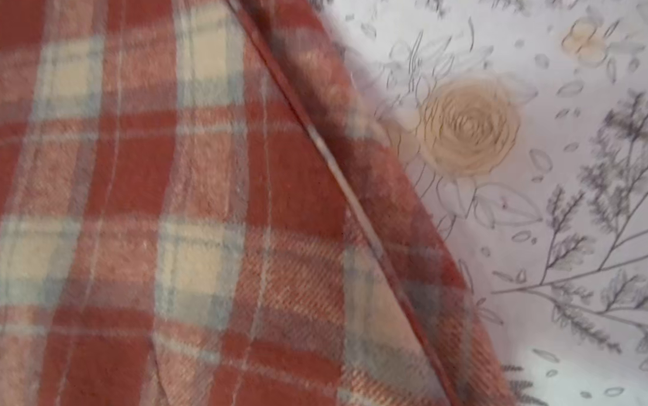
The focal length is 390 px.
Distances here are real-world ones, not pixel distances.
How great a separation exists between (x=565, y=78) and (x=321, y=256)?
116 mm

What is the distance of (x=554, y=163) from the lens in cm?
15.4

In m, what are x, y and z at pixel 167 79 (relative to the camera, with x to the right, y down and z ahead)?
(-0.075, -0.055, 0.191)

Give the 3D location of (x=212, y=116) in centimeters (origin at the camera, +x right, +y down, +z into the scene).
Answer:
(-5.1, -3.7, 18.0)

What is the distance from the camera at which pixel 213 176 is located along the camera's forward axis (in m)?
0.177

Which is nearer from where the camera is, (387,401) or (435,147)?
(387,401)

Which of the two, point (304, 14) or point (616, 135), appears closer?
point (616, 135)

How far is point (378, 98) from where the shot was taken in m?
0.176

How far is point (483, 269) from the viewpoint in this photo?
0.158 m

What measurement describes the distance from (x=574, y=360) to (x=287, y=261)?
114mm

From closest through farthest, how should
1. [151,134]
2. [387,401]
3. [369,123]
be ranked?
[387,401] < [369,123] < [151,134]

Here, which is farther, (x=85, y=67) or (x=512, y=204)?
(x=85, y=67)

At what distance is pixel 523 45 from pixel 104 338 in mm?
221

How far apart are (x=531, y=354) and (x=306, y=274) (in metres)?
0.092

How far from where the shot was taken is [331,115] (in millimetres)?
169

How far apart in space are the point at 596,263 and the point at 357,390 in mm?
100

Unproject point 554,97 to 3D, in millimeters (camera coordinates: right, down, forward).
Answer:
(90, -39, 157)

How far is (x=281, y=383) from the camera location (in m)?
0.155

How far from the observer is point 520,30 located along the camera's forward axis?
0.533ft

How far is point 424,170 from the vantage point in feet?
0.551

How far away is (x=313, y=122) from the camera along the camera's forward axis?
0.549 feet

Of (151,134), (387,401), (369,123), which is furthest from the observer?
(151,134)

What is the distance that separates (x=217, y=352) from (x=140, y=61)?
137mm
